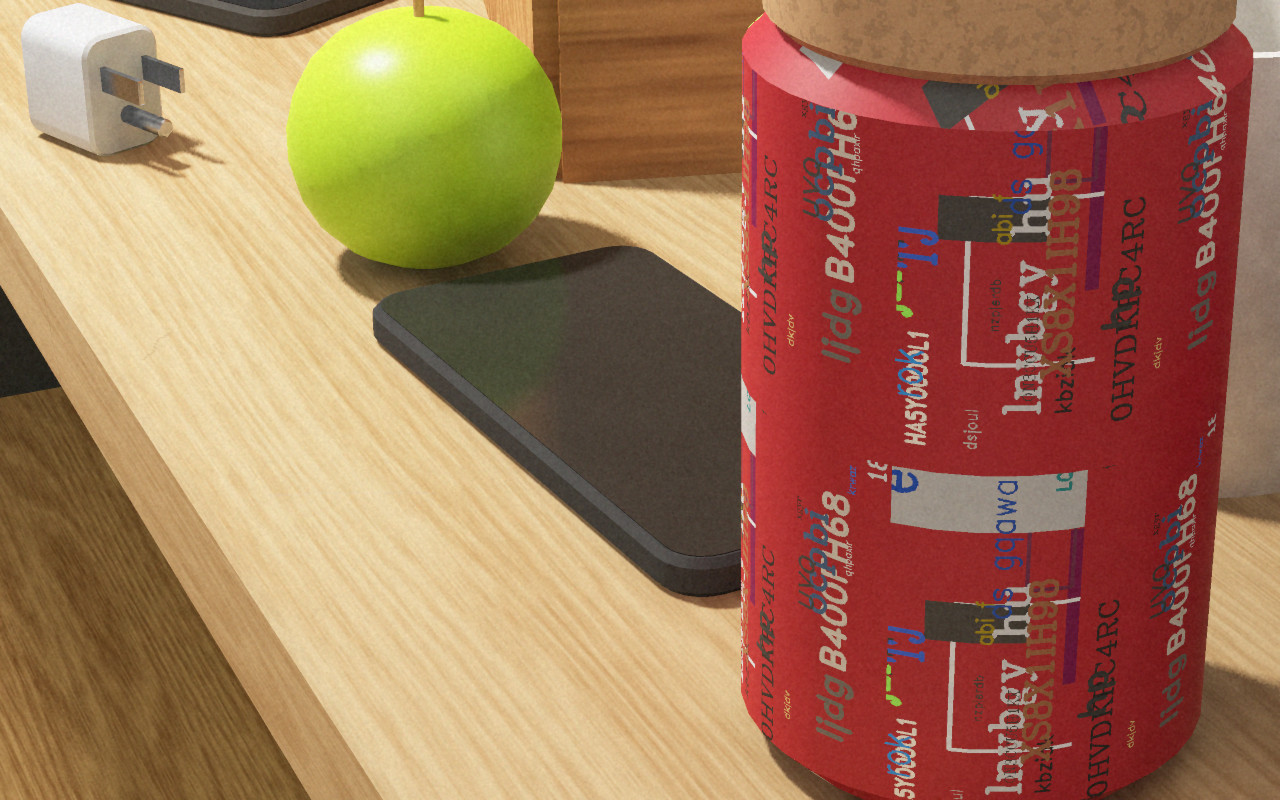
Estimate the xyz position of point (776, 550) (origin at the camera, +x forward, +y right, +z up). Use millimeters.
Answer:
(449, 21, -24)

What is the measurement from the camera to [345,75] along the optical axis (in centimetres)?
63.6

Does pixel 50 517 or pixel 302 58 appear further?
pixel 50 517

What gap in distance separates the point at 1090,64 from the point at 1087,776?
0.381 ft

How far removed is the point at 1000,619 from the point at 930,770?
0.095 feet

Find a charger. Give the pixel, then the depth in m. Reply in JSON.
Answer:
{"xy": [96, 79], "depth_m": 0.725}

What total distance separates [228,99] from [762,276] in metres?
0.370

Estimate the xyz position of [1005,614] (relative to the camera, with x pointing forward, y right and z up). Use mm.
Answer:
(431, 55, -32)

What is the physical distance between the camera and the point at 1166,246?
413 millimetres

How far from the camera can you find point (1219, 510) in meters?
0.549

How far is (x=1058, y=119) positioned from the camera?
15.73 inches

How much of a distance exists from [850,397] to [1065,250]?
4.0 centimetres

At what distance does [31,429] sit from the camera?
230.5cm

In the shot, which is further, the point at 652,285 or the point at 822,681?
the point at 652,285

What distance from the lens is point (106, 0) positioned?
858 mm

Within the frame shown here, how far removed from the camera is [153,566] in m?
2.092

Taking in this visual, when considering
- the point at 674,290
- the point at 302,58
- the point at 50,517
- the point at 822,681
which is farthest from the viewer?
the point at 50,517

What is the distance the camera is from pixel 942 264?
1.341ft
